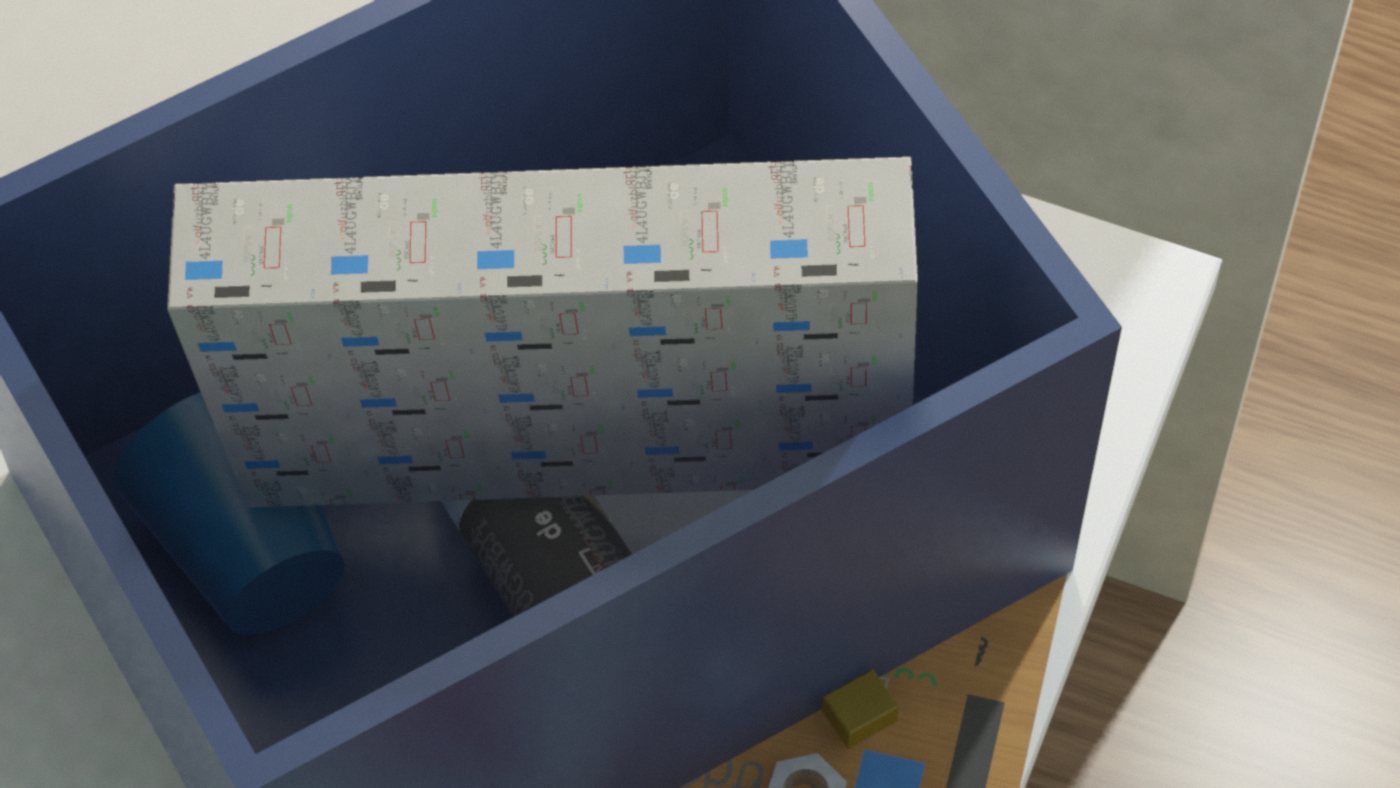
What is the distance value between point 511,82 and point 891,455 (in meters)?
0.299

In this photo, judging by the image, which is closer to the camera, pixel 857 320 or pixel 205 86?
pixel 857 320

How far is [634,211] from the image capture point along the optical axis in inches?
52.26

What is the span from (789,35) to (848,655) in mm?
281

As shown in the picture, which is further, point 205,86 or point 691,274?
point 205,86

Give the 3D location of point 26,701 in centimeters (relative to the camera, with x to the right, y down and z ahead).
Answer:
(-30.5, 13.9, 153.3)

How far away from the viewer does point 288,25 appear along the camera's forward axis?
171.8cm

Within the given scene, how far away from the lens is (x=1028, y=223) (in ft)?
4.583

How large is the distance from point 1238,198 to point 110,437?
73.5 cm

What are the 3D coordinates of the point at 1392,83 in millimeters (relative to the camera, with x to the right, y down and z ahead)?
(546, -245, 2669)

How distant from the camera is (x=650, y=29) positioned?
5.137ft

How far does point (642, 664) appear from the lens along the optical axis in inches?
54.29

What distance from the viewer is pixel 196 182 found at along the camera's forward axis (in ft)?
4.811

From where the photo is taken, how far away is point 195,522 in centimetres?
149.7

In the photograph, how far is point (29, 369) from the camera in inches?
53.73

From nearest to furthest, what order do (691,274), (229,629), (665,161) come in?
(691,274)
(229,629)
(665,161)

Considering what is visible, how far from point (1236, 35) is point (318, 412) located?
0.684m
